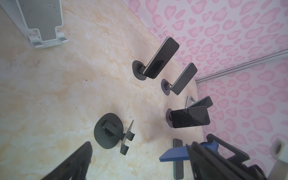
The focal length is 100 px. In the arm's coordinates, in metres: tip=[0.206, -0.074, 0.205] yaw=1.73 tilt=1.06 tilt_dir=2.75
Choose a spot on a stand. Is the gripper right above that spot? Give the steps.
Stand: pixel (108, 130)
Where the gripper would land: (78, 139)
Offset right in the image ≈ 0.067 m
Offset up in the image ≈ 0.018 m
Image right, in the arm's axes = (cos(yaw), sin(yaw)) = (cos(1.73), sin(1.73)) = (-0.159, 0.987)
Image up, in the arm's axes = (-sin(yaw), cos(yaw)) = (-0.987, -0.159)
Move = offset right × image right + offset up × image up = 0.067 × (-0.159, 0.987) + 0.018 × (-0.987, -0.159) = (-0.028, 0.063) m
Goal = tip + move = (0.206, -0.074) + (-0.028, 0.063) = (0.178, -0.011) m
Length of the move = √((-0.028)² + 0.063²) = 0.069 m
Lined up (within 0.02 m)? 0.069 ≥ 0.02, so no
